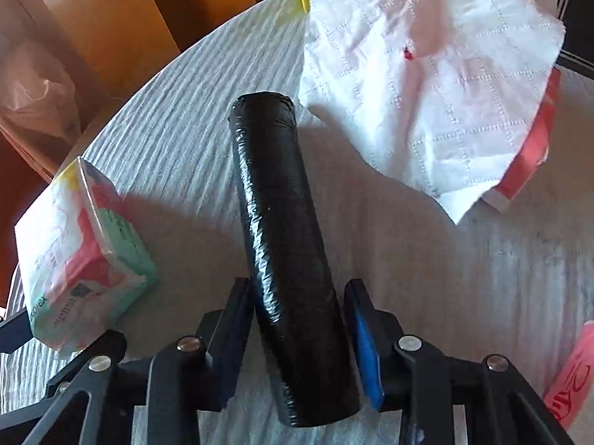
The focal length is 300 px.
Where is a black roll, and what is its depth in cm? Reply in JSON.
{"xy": [297, 312], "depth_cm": 9.8}
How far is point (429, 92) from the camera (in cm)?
10.7
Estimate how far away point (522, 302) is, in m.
0.11
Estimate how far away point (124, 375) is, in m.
0.07
